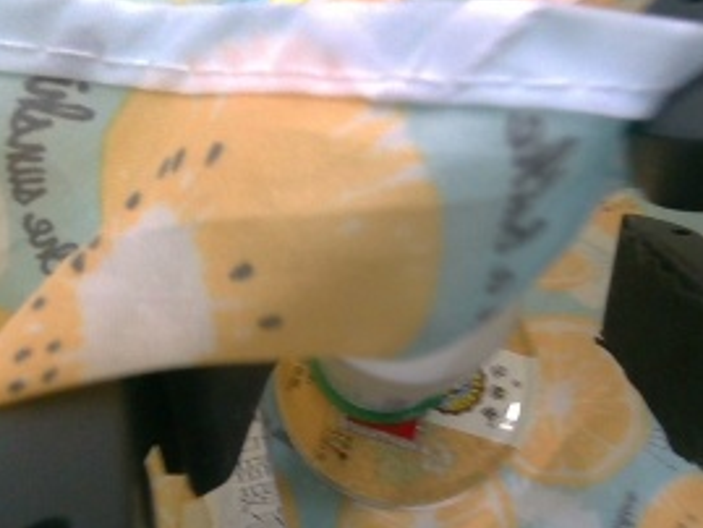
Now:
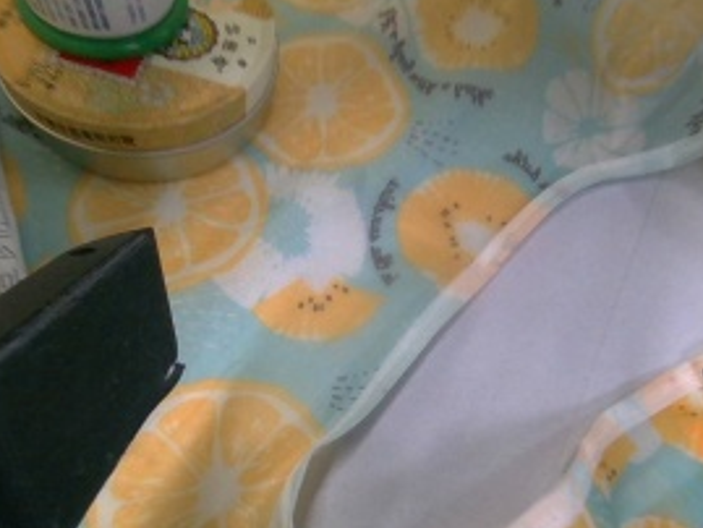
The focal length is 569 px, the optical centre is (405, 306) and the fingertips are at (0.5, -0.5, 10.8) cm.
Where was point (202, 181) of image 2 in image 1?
[454, 502]
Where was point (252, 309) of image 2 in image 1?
out of view
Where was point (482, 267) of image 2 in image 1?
out of view
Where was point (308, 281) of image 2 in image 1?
out of view
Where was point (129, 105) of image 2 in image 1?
[412, 475]
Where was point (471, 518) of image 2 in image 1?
out of view
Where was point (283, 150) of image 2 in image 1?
[525, 459]
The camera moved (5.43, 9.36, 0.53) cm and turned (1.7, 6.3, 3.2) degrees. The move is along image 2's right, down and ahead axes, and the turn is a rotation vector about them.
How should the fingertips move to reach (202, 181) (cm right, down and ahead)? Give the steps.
Match in image 1: (454, 502)
Lens distortion: small
With the camera's turn undone = (454, 502) rotated by (-1.7, -6.3, -3.2) degrees = (403, 519)
Shift in y = 519 − 181 = 338 px
Pixels from centre = 519 − 306 = 213 px
Depth = (focal length × move down − pixels from centre × move ahead) / shift = (569 × 9.36 − 213 × 0.53) / 338 = (5325.84 − 112.89) / 338 = 5212.95 / 338 = 15.4 cm
Right of the camera = (x − centre x) × depth / focal length = (202 − 405) × 15.4 / 569 = -5.5 cm
Down from the camera = (y − centre y) × depth / focal length = (181 − 306) × 15.4 / 569 = -3.4 cm
From the fingertips = (right, down, depth) − fingertips = (-5.5, -3.4, 15.4) − (0.5, -0.5, 10.8) = (-6.0, -2.9, 4.6) cm
Would closing now pinch that exact spot? no
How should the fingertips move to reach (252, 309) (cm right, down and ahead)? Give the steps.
Match in image 1: out of view, so can't triangulate
Estimated depth ≈ 14.3 cm
Right of the camera = (x − centre x) × depth / focal length = (252 − 405) × 14.3 / 569 = -3.8 cm
Down from the camera = (y − centre y) × depth / focal length = (309 − 306) × 14.3 / 569 = 0.1 cm
From the fingertips = (right, down, depth) − fingertips = (-3.8, 0.1, 14.3) − (0.5, -0.5, 10.8) = (-4.3, 0.6, 3.5) cm
Would closing now pinch that exact spot? no
